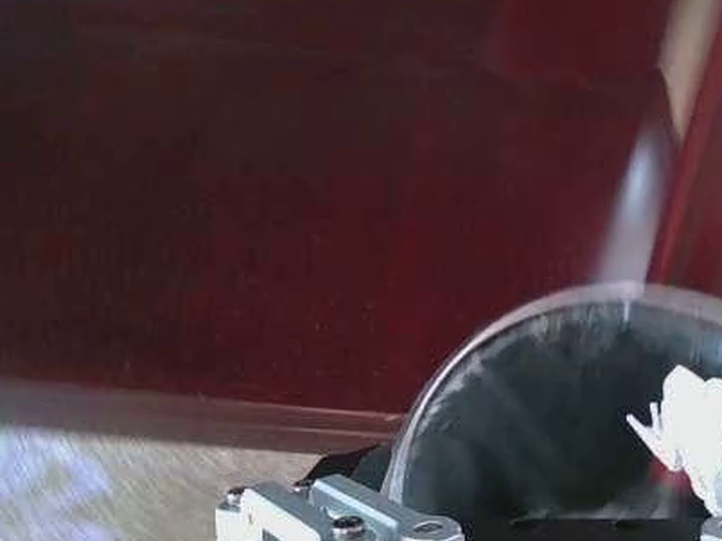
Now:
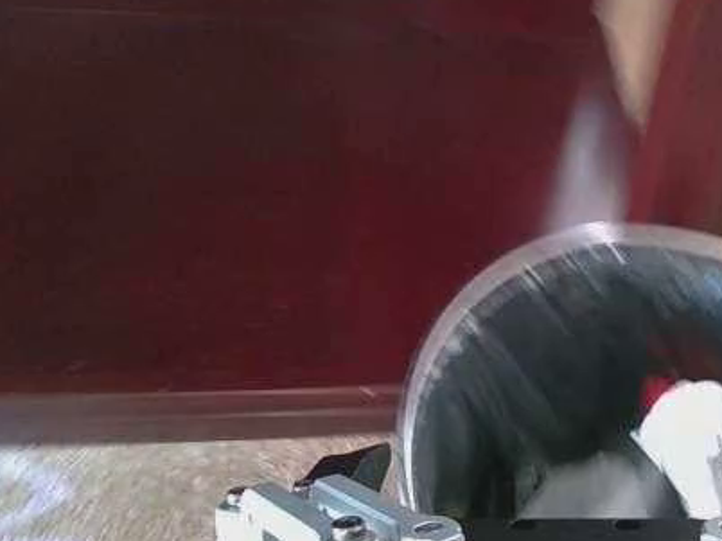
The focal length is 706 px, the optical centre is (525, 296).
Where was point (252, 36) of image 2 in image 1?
[327, 69]
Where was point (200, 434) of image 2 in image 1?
[231, 440]
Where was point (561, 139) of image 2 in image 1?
[610, 187]
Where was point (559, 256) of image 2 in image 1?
[570, 304]
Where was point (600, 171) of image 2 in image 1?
[645, 222]
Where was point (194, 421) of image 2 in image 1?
[228, 428]
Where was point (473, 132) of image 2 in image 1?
[524, 174]
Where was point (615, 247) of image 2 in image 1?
[630, 301]
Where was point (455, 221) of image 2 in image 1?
[496, 260]
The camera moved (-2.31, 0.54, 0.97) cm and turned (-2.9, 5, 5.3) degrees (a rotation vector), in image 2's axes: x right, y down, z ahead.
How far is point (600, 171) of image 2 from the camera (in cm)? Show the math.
In image 1: (645, 222)
Lens distortion: small
Without the rotation = (645, 222) rotated by (2.9, -5, -5.3) degrees = (574, 179)
Parallax in x = 574 - 600 = -26 px
Pixels from centre = 574 - 525 = 49 px
Depth = (focal length · move right - pixels from centre · move ahead) / parallax = (706 · (-2.31) - 49 · 0.97) / (-26) = (-1630.86 - 47.53) / (-26) = -1678.39 / (-26) = 64.6 cm
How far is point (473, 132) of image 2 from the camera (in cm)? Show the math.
In image 1: (524, 174)
Lens distortion: small
Without the rotation = (524, 174) rotated by (2.9, -5, -5.3) degrees = (449, 140)
Parallax in x = 449 - 473 = -24 px
Pixels from centre = 449 - 525 = -76 px
Depth = (focal length · move right - pixels from centre · move ahead) / parallax = (706 · (-2.31) - (-76) · 0.97) / (-24) = (-1630.86 - (-73.72)) / (-24) = -1557.14 / (-24) = 64.9 cm
